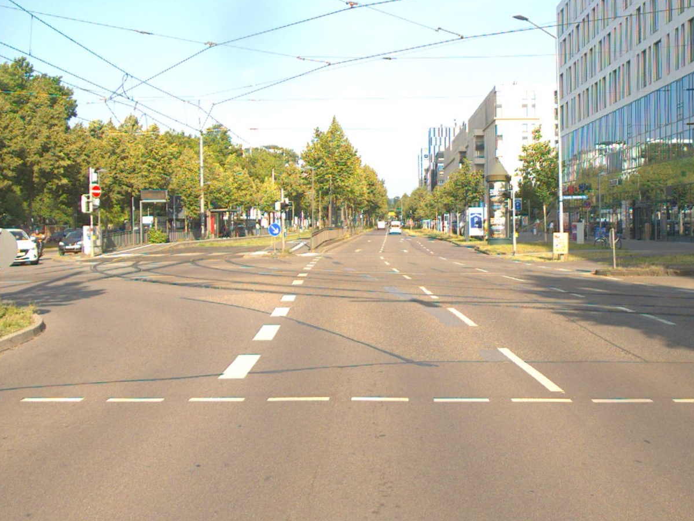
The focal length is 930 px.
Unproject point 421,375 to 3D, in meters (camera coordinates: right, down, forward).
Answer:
(0.74, 1.08, 9.28)

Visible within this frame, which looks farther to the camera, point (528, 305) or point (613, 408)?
point (528, 305)

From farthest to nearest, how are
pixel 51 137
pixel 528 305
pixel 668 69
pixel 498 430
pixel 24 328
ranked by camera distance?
1. pixel 51 137
2. pixel 668 69
3. pixel 528 305
4. pixel 24 328
5. pixel 498 430

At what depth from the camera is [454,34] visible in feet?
72.0

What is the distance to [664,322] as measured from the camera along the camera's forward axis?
13.6 meters

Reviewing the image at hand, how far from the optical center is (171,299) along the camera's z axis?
18.7 metres

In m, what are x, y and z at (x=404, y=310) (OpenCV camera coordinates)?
(0.96, 0.79, 15.61)

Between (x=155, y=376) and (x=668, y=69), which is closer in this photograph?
(x=155, y=376)

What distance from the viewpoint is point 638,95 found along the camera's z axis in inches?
2838

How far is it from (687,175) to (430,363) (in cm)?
5571

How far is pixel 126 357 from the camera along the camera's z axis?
10.5 metres

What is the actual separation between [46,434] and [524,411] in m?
3.60

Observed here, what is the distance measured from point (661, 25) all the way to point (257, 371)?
2500 inches

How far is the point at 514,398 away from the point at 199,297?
11845 mm

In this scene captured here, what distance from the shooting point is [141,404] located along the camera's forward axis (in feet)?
26.3

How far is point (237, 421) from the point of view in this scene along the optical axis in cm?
714

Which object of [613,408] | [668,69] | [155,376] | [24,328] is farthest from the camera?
[668,69]

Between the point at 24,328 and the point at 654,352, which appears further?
the point at 24,328

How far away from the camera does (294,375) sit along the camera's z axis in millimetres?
9268

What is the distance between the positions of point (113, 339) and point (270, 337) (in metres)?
2.00

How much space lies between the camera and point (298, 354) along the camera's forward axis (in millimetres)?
10802

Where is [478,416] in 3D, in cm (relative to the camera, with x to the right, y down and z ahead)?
(102, 116, 724)

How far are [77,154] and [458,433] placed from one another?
77152 mm
